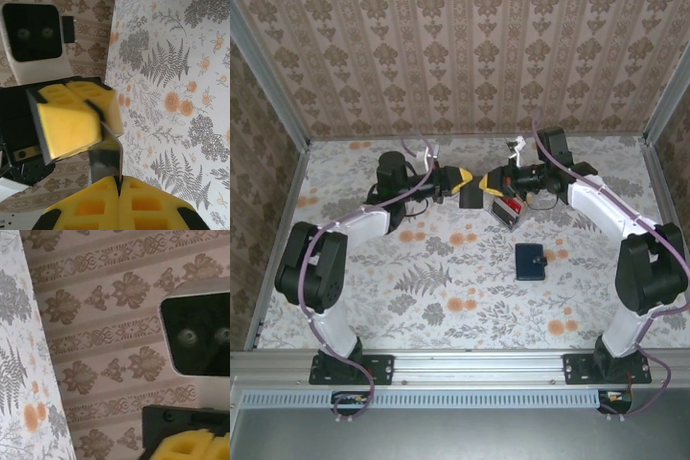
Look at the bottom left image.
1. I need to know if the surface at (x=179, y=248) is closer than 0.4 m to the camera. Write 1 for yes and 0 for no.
0
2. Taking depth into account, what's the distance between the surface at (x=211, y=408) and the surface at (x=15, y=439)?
36.3 cm
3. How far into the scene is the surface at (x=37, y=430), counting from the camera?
56.1 cm
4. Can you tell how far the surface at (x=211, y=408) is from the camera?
19.2 cm
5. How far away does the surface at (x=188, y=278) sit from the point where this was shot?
69.5 cm
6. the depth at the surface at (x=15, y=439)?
49.2 cm
